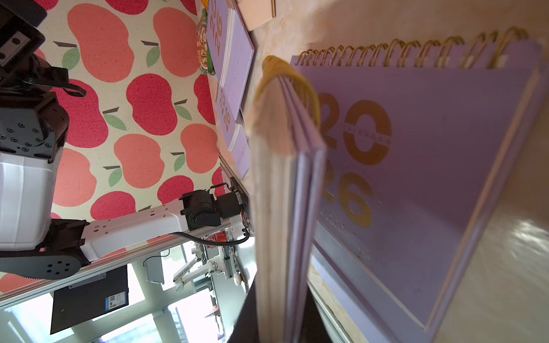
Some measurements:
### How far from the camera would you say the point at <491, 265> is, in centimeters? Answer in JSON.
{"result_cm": 9.5}

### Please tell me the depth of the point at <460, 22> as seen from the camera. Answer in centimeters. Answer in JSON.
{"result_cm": 8.2}

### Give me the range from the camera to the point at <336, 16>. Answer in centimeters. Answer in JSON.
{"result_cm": 14.0}

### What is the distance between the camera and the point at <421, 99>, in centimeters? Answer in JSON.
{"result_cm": 10.1}

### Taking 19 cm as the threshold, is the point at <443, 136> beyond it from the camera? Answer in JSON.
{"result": false}

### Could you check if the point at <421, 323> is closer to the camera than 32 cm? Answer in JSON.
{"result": true}

